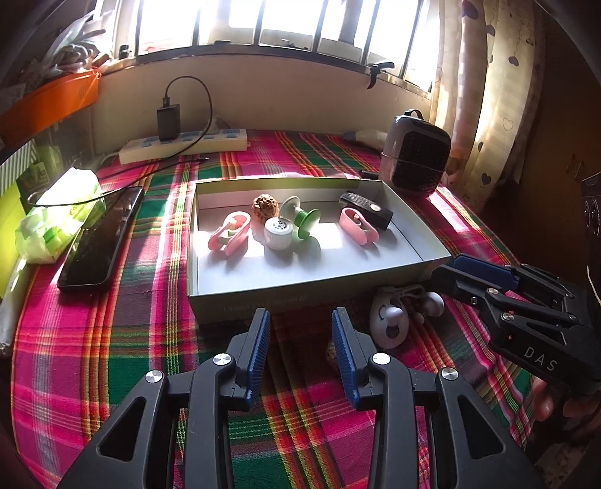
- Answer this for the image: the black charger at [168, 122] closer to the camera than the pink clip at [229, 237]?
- no
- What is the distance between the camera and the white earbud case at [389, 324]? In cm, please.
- I'd say 15.8 cm.
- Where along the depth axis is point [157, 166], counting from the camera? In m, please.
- It's roughly 0.318 m from the lens.
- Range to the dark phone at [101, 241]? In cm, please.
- Depth: 17.7 cm.
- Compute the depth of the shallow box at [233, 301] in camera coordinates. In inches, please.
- The shallow box at [233, 301] sits about 5.6 in away.
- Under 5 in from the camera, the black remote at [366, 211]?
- no
